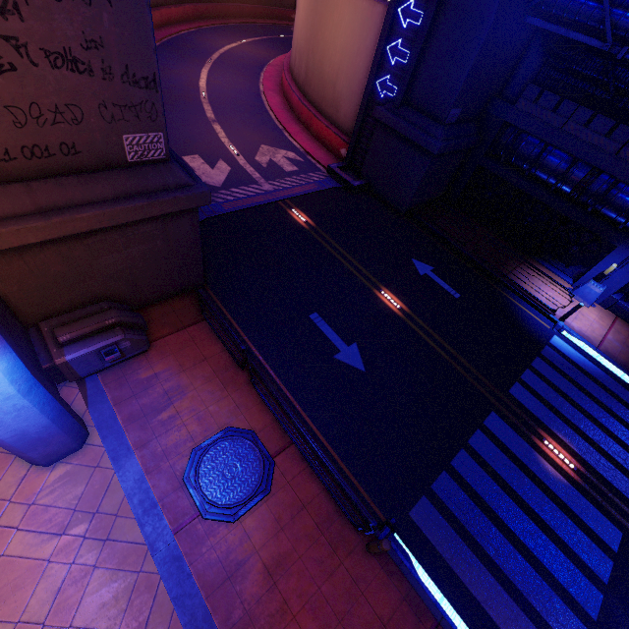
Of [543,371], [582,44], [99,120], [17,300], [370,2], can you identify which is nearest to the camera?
[99,120]

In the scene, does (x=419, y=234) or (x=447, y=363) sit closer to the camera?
(x=447, y=363)

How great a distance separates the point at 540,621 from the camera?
24.7 feet

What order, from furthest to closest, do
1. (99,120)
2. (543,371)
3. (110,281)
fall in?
(543,371) > (110,281) > (99,120)

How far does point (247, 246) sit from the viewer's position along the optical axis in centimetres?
1378

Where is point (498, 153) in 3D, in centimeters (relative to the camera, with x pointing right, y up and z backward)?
(1031, 899, -1759)

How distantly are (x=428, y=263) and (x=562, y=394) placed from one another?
777cm

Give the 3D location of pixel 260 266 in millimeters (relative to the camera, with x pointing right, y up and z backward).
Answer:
(-2241, 1994, -13156)

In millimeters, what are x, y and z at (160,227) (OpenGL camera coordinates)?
(-4325, 2446, -8844)

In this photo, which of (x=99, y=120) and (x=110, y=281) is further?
(x=110, y=281)

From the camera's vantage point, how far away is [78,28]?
557 centimetres

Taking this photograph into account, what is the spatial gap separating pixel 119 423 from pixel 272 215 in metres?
11.1

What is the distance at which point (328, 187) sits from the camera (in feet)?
60.4

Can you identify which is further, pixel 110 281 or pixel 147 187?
pixel 110 281

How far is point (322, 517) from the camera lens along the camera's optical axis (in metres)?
7.78

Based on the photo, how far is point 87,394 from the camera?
27.6 ft

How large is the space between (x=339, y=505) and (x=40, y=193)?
9952 millimetres

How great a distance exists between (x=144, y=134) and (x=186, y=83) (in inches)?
873

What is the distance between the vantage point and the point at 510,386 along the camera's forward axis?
11.9 metres

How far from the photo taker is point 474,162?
1817cm

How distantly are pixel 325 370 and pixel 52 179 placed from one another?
8.65 metres

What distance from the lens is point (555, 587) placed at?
26.5 ft

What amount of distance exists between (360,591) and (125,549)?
518cm
